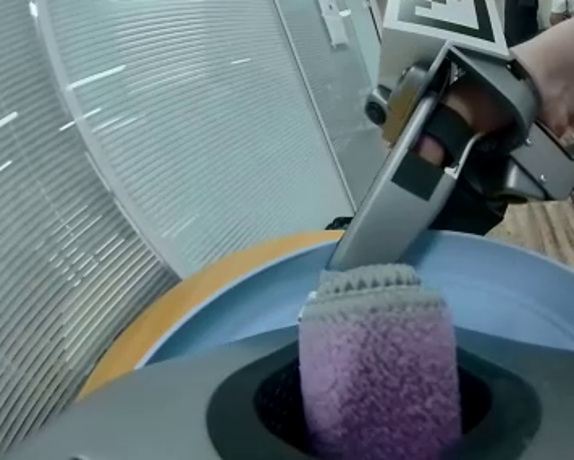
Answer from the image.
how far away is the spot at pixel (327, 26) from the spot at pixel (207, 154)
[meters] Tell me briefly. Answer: 1.36 meters
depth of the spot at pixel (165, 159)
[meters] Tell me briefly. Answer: About 0.78 meters from the camera.
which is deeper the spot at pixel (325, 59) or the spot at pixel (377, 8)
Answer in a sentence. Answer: The spot at pixel (377, 8) is farther.
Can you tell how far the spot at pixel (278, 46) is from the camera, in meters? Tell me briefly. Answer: Roughly 1.09 meters.
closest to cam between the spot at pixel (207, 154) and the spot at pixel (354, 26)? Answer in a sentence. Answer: The spot at pixel (207, 154) is in front.
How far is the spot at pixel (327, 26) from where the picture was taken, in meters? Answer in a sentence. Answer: I'd say 1.39 meters.
